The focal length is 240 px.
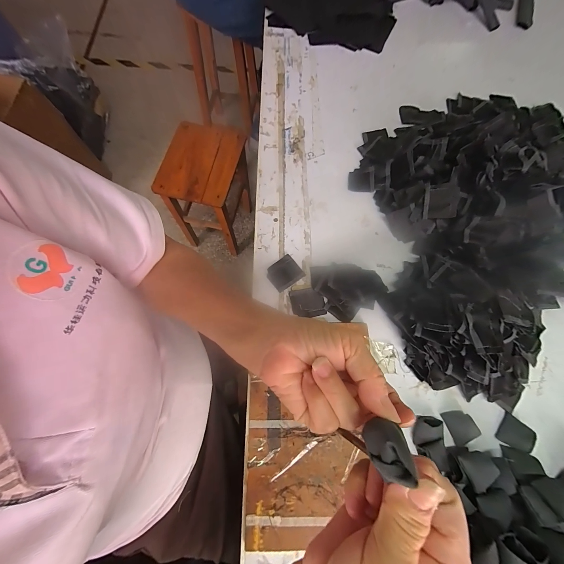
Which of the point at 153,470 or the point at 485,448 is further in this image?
the point at 485,448

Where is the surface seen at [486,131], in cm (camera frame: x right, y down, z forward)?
(34.0, -25.0, 40.4)

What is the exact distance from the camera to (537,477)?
31.5cm

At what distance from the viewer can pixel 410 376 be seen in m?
0.371

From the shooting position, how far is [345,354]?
0.538 ft

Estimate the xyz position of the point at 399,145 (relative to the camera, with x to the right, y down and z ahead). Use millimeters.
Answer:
(228, -265, 470)

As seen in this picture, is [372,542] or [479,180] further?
[479,180]

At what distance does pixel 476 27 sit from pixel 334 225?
0.779m

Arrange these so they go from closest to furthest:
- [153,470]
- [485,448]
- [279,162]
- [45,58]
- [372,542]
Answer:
[372,542], [153,470], [485,448], [279,162], [45,58]

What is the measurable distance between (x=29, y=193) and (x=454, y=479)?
526mm

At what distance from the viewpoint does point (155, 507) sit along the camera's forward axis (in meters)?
0.295

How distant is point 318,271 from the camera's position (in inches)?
16.18

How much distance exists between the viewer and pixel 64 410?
0.161 metres

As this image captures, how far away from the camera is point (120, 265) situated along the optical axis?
0.704 feet

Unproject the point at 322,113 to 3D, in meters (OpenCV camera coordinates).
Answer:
(0.089, -0.371, 0.535)

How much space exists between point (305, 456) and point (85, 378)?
0.282 meters

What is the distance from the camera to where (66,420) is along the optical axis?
162mm

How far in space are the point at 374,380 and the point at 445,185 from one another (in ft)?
1.246

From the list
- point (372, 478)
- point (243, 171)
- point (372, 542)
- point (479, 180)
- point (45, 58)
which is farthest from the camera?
point (45, 58)

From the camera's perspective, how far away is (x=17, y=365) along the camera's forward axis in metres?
0.141

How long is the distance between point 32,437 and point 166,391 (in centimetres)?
14.6

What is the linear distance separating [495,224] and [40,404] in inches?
22.04
